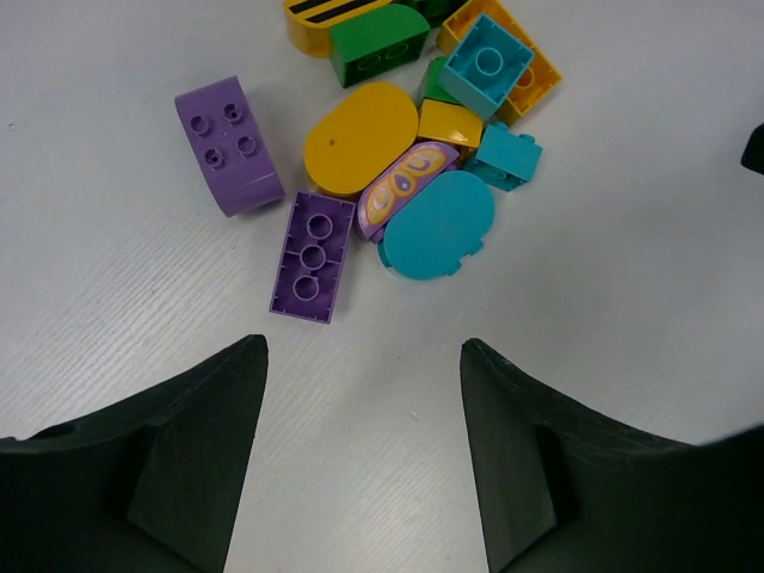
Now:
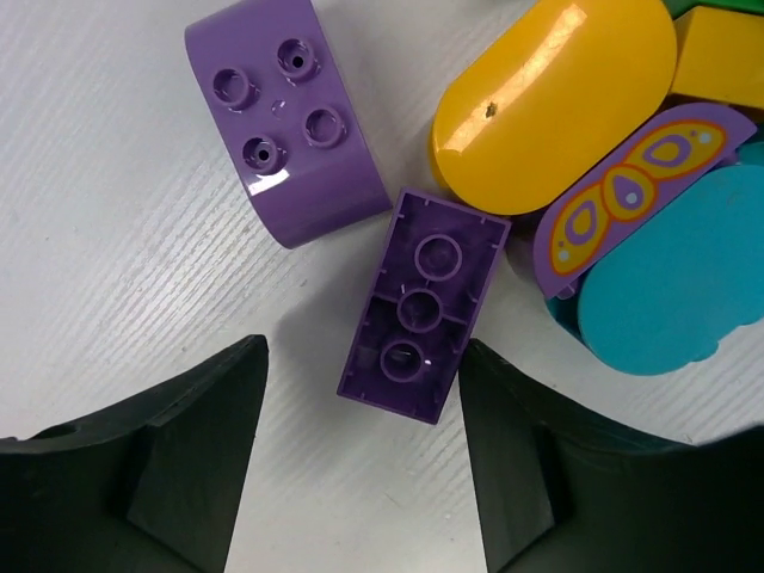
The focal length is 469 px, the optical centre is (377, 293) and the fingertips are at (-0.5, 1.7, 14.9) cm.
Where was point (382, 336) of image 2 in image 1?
[292, 274]
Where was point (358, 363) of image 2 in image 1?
[280, 291]
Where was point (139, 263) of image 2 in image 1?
[126, 235]
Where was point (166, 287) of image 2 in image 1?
[144, 250]
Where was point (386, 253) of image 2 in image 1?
[290, 227]
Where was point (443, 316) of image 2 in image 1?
[326, 260]
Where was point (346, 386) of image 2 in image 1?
[274, 305]
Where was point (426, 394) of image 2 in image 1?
[322, 306]
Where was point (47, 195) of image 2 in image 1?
[69, 192]
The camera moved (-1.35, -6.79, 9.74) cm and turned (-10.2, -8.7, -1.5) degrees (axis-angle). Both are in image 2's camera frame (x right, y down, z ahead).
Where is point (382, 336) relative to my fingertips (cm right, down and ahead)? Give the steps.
In image 1: (292, 274)
Lens distortion: small
Corrected for the turn = (292, 274) rotated by (10.2, 8.7, 1.5) degrees = (365, 188)
Shift in y = 188 − 336 = -148 px
Pixels from centre = 188 − 293 = -105 px
Depth = (focal length × move down − pixels from centre × move ahead) ÷ shift = (469 × (-6.79) − (-105) × 9.74) ÷ (-148) = (-3184.51 − (-1022.7)) ÷ (-148) = -2161.81 ÷ (-148) = 14.6 cm
Right of the camera = (x − centre x) × depth ÷ focal length = (382 − 377) × 14.6 ÷ 469 = 0.2 cm
Down from the camera = (y − centre y) × depth ÷ focal length = (336 − 293) × 14.6 ÷ 469 = 1.3 cm
From the fingertips = (right, down, depth) − fingertips = (0.2, 1.3, 14.6) − (-0.5, 1.7, 14.9) = (0.7, -0.4, -0.3) cm
Between the fingers? yes
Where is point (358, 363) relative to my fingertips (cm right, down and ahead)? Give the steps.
In image 1: (280, 291)
Lens distortion: small
Corrected for the turn = (280, 291) rotated by (10.2, 8.7, 1.5) degrees = (353, 206)
Shift in y = 206 − 363 = -157 px
Pixels from centre = 206 − 293 = -87 px
Depth = (focal length × move down − pixels from centre × move ahead) ÷ shift = (469 × (-6.79) − (-87) × 9.74) ÷ (-157) = (-3184.51 − (-847.38)) ÷ (-157) = -2337.13 ÷ (-157) = 14.9 cm
Right of the camera = (x − centre x) × depth ÷ focal length = (358 − 377) × 14.9 ÷ 469 = -0.6 cm
Down from the camera = (y − centre y) × depth ÷ focal length = (363 − 293) × 14.9 ÷ 469 = 2.2 cm
From the fingertips = (right, down, depth) − fingertips = (-0.6, 2.2, 14.9) − (-0.5, 1.7, 14.9) = (-0.1, 0.5, 0.0) cm
Between the fingers? yes
